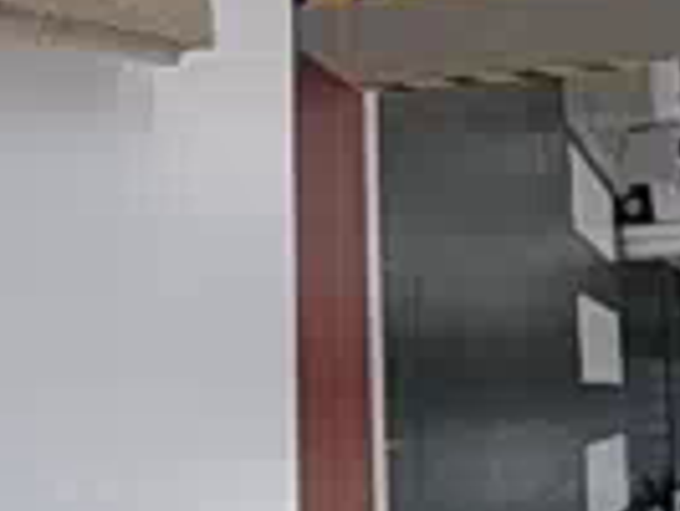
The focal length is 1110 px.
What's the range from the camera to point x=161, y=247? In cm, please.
The picture puts point x=161, y=247 at a depth of 49.5 cm.
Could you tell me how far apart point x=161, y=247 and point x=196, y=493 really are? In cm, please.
The Euclidean distance from point x=161, y=247 to point x=196, y=493 measures 10.9 cm.
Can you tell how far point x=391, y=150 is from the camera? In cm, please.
The camera is separated from point x=391, y=150 by 355.8 cm.
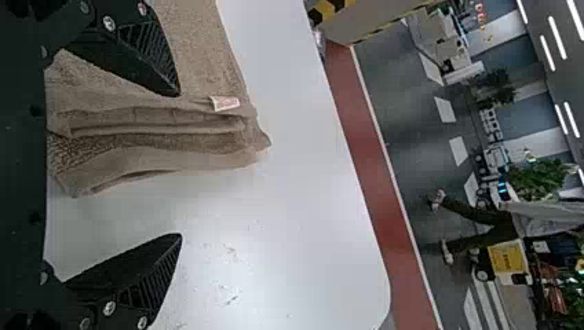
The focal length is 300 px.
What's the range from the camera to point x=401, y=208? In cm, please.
The picture puts point x=401, y=208 at a depth of 290.5 cm.
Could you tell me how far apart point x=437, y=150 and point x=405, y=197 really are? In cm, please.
The Euclidean distance from point x=437, y=150 to point x=405, y=197 measures 211.1 cm.
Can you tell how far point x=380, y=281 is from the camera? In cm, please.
The camera is separated from point x=380, y=281 by 42.7 cm.
